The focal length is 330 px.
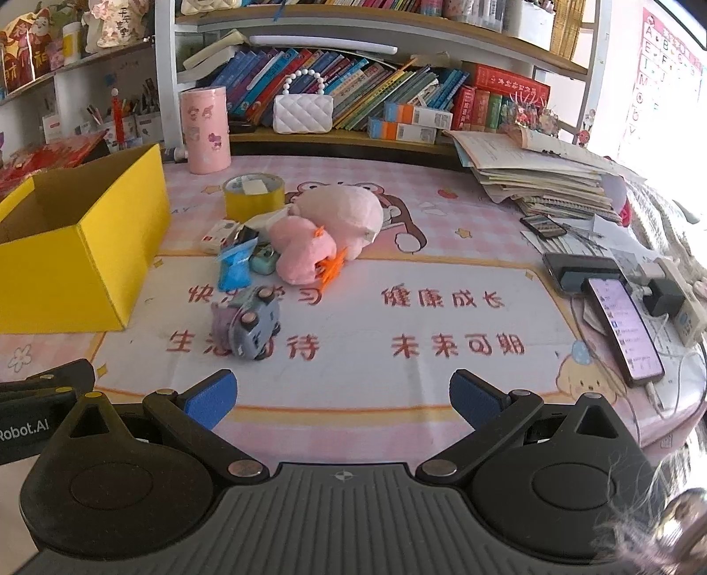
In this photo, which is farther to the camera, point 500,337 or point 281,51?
point 281,51

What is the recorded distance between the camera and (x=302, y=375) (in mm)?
256

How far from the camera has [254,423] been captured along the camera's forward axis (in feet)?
0.72

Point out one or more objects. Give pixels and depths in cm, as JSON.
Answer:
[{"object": "blue packet", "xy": [236, 270], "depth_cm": 30.8}, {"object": "tape roll", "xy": [252, 195], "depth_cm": 40.2}, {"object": "printed mat", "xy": [397, 319], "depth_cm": 30.9}, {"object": "grey toy car", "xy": [248, 325], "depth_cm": 23.8}, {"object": "small white carton", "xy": [218, 235], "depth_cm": 37.3}]

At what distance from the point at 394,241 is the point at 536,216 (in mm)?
302

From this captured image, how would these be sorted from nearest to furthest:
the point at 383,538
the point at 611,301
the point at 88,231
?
the point at 383,538 → the point at 88,231 → the point at 611,301

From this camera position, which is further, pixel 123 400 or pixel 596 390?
pixel 596 390

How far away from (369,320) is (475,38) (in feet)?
2.26

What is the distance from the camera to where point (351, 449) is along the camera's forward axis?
21.2cm

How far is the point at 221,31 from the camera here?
25.42 inches

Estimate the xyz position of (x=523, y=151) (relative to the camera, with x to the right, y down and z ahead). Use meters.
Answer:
(0.323, -0.252, 0.480)

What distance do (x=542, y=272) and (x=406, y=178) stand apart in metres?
0.31

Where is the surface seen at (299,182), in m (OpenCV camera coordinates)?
(-0.071, -0.191, 0.540)

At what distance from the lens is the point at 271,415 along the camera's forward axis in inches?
8.93

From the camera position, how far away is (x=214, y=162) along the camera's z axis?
1.810ft

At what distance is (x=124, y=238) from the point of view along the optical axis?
10.84 inches

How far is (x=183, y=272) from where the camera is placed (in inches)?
13.42

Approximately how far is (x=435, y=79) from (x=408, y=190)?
32.1cm
